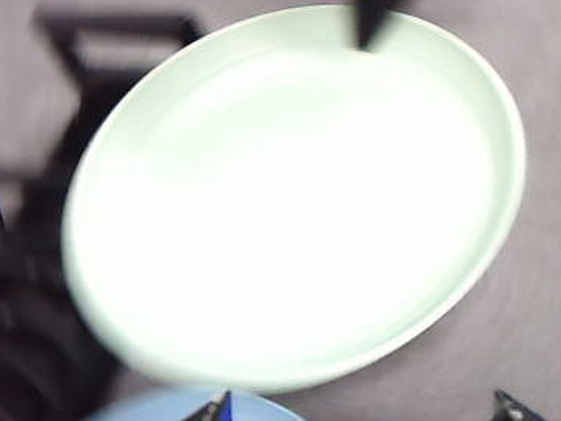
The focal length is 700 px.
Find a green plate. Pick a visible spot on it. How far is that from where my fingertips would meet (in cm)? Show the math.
Where the fingertips would meet: at (361, 416), depth ~ 13.3 cm
Green plate: at (293, 196), depth ~ 34.3 cm
Forward = object depth - fingertip depth = 34.3 - 13.3 = 21.0 cm
Right of the fingertips ~ -3.3 cm
Down from the fingertips ~ -6.6 cm
Straight-line distance = sqrt(forward**2 + right**2 + down**2) = sqrt(21.0**2 + (-3.3)**2 + (-6.6)**2) = 22.3 cm
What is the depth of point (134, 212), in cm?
33.5
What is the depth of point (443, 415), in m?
0.31
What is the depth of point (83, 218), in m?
0.32
